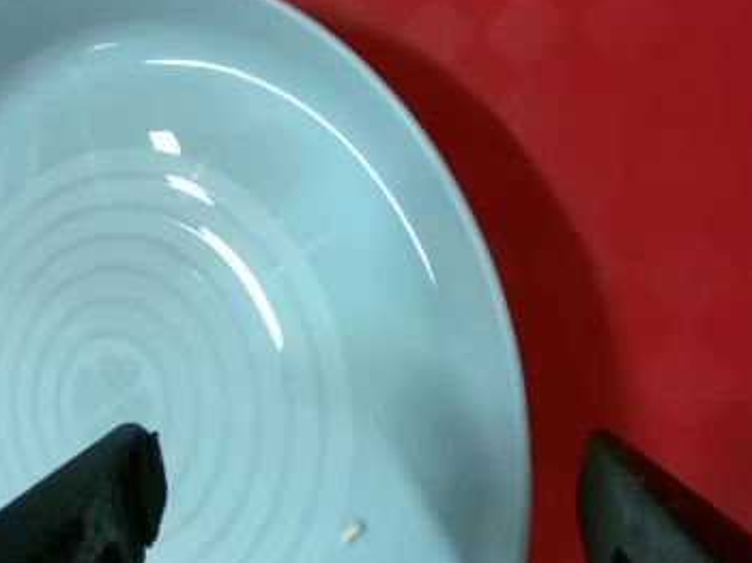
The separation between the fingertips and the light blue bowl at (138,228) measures 0.087 m.
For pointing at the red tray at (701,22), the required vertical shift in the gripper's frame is up.
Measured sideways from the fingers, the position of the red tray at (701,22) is 0.058 m right.
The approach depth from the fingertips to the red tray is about 0.050 m.
